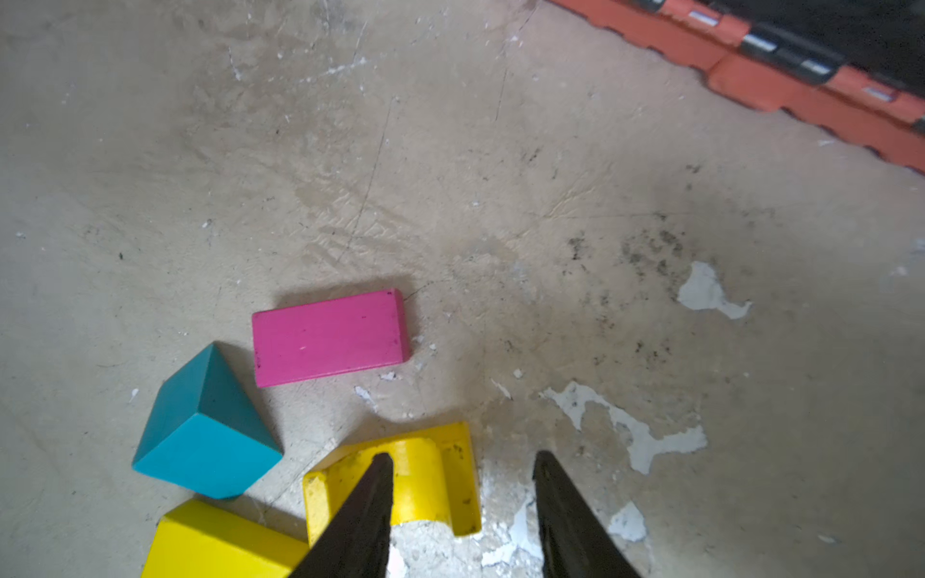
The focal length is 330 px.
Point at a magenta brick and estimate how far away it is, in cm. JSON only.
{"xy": [328, 338], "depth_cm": 13.2}
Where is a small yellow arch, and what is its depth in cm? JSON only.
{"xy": [429, 475], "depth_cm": 11.7}
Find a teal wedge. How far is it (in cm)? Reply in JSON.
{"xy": [205, 434], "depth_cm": 12.1}
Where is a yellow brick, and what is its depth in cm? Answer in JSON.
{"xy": [220, 543], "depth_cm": 12.4}
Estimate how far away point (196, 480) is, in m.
0.128
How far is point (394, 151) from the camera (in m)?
0.156
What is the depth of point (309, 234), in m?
0.153
